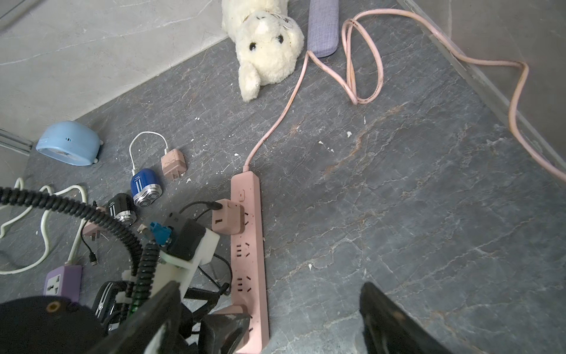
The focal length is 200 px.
1. Tell the distance of the fingers tips to the pink power strip @ column 248, row 266. Tell me briefly.
Roughly 20.4 centimeters.
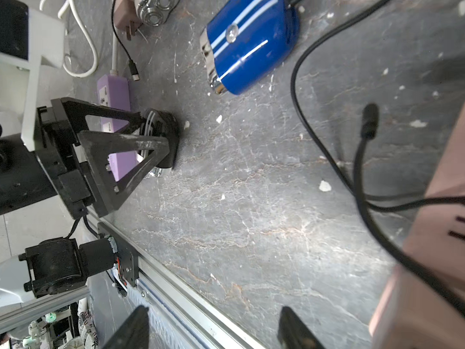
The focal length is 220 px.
2. Tell the distance of the fingers tips to the purple power strip @ column 112, row 86. Tell me briefly.
Roughly 33.8 centimeters.
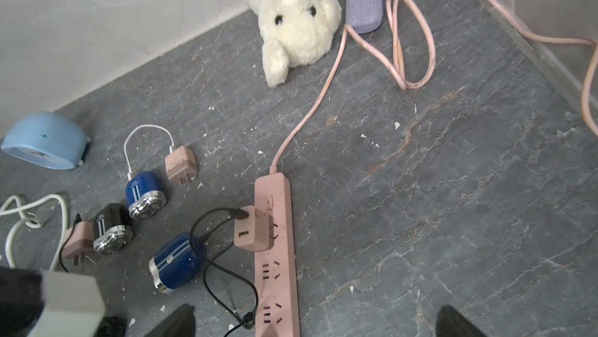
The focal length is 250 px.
3. Tell the distance of the fingers tips to the pink power strip @ column 274, row 262. Tell me briefly.
Roughly 21.0 centimeters.
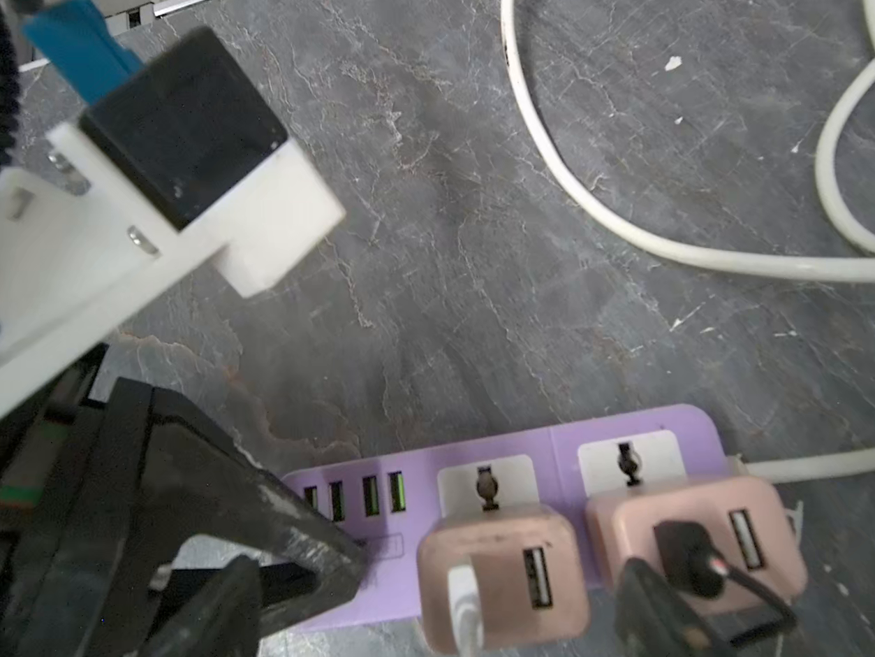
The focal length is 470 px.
4. Tell the distance of the fingers tips to the purple power strip @ column 387, row 598. Tell me briefly.
Roughly 7.2 centimeters.
